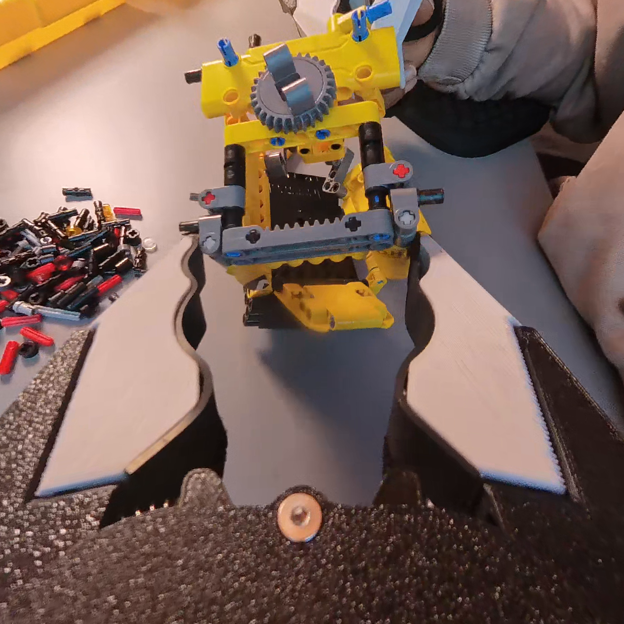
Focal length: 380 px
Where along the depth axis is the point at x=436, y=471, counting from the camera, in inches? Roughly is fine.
Approximately 3 inches.
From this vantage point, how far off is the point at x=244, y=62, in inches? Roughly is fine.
Approximately 5 inches.
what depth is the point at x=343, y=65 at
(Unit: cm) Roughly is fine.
Approximately 13 centimeters.
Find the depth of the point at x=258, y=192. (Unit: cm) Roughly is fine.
Approximately 15 centimeters.
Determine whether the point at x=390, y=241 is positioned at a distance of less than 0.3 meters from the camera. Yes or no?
Yes.
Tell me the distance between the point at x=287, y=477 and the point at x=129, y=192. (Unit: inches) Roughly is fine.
Approximately 8 inches.
